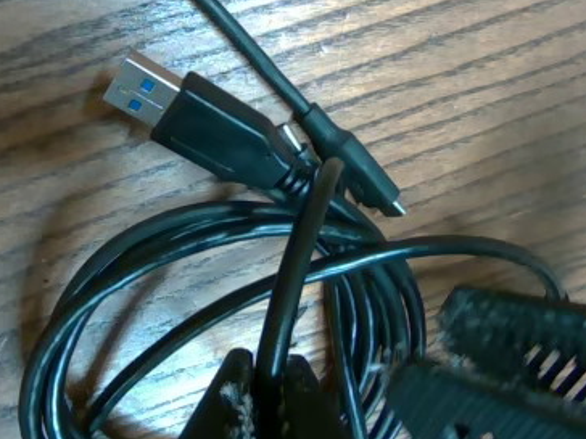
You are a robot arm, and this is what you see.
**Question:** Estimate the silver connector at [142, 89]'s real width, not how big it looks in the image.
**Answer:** 1.3 centimeters

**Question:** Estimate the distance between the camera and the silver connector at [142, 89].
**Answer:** 11.3 centimeters

